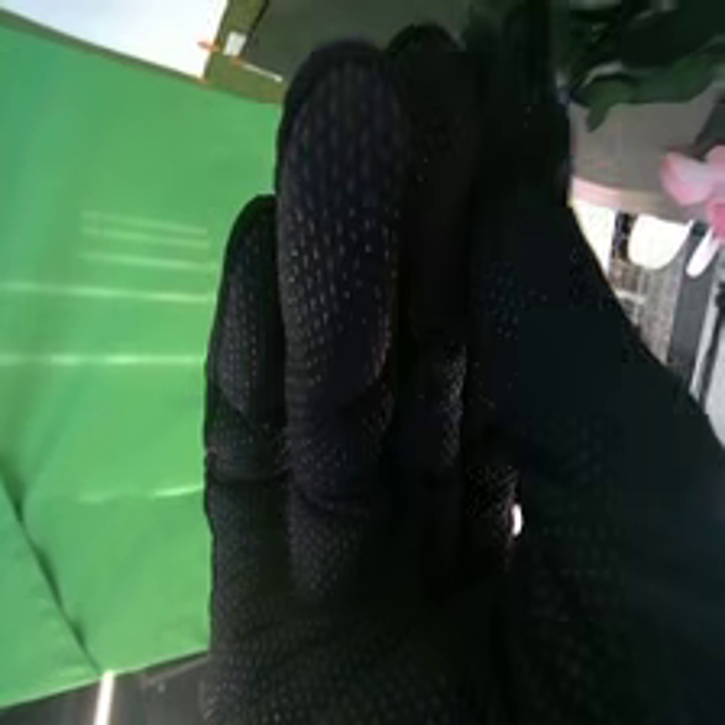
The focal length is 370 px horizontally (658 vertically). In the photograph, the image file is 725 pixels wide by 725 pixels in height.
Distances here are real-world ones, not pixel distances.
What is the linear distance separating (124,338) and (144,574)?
1.545 ft

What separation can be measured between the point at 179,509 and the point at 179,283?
1.510ft

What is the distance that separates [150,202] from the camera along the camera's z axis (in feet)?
3.304

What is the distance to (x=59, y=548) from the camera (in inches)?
43.42

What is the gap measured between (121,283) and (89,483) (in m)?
0.373

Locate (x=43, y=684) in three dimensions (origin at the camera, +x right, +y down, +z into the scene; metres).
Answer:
(-1.002, 0.568, 1.130)

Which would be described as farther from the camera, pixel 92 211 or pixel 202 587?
pixel 202 587

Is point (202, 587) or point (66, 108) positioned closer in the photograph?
point (66, 108)

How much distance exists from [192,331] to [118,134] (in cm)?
35.2

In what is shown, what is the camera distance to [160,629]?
50.23 inches

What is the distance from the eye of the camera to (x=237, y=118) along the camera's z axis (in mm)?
1033

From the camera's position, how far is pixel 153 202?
100.9 cm

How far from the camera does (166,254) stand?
41.37 inches

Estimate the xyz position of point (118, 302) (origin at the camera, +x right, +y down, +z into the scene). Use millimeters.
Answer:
(-711, -93, 1041)

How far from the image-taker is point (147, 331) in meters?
1.079

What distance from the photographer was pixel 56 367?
1034 millimetres
